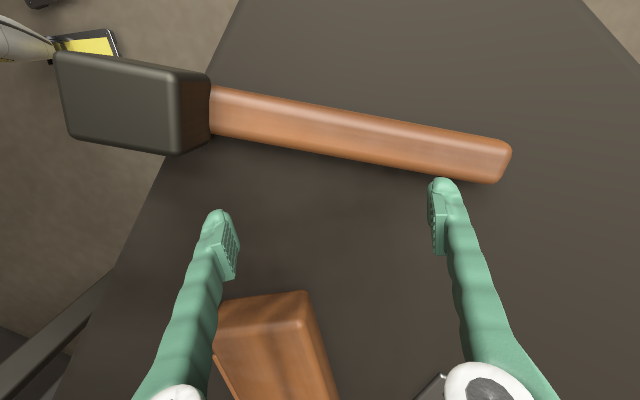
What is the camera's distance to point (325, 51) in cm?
19.5

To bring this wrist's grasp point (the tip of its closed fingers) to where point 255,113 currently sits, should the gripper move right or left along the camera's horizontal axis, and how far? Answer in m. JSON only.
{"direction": "left", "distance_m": 0.051}

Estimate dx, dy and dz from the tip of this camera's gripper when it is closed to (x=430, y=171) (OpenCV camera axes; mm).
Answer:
(79, -32, 26)

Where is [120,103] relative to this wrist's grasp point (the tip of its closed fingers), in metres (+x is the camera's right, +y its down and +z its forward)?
(-0.117, -0.064, -0.027)

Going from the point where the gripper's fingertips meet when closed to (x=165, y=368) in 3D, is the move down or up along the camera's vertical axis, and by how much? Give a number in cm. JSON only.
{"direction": "down", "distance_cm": 4.1}

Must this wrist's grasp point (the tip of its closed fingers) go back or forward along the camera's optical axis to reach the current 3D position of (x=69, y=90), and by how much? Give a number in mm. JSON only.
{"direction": "back", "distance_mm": 28}

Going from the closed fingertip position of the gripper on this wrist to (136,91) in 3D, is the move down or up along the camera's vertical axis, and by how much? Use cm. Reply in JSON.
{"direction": "up", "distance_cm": 7.0}

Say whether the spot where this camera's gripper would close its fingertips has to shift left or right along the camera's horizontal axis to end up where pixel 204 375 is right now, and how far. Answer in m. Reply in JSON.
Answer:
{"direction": "left", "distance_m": 0.046}

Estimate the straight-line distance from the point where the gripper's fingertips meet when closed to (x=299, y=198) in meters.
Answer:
0.07

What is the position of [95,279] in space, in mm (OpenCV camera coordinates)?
(-1086, 385, 1290)

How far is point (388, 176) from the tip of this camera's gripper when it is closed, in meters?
0.08

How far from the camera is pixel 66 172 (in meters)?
1.07

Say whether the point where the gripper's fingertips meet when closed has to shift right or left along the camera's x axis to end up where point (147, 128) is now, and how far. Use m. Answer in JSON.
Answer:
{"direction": "left", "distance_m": 0.105}

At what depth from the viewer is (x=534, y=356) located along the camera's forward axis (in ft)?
1.02

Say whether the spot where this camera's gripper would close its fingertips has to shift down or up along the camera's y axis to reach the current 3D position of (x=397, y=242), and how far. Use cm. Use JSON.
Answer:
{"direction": "down", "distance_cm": 3.1}

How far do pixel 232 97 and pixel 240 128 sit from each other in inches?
0.84

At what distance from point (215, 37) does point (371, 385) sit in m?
1.00

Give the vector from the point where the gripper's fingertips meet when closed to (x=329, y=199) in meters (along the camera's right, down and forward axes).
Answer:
(0.003, -0.011, 0.066)

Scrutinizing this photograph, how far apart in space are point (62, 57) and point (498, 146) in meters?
0.27

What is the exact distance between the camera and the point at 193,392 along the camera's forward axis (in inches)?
2.75
